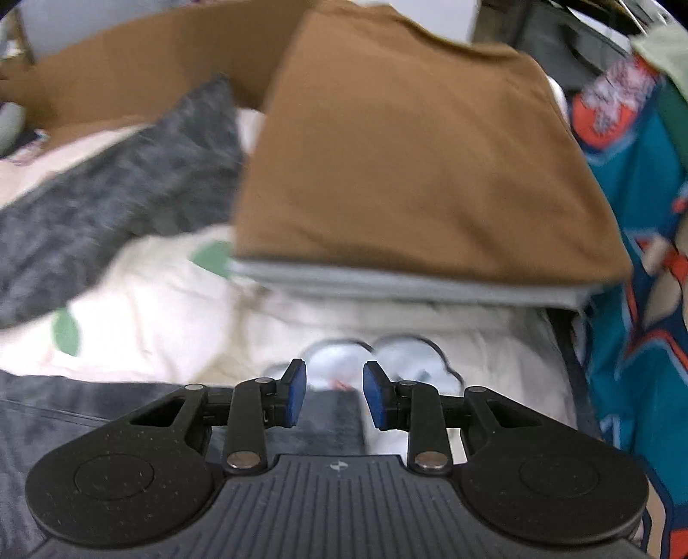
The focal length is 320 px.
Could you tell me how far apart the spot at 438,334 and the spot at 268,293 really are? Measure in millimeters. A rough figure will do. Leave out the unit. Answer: 160
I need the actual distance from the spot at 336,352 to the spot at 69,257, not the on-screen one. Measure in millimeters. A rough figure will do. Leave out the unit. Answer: 326
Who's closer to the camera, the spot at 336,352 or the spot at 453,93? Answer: spot at 453,93
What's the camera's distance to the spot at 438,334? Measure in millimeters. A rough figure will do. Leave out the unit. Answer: 279
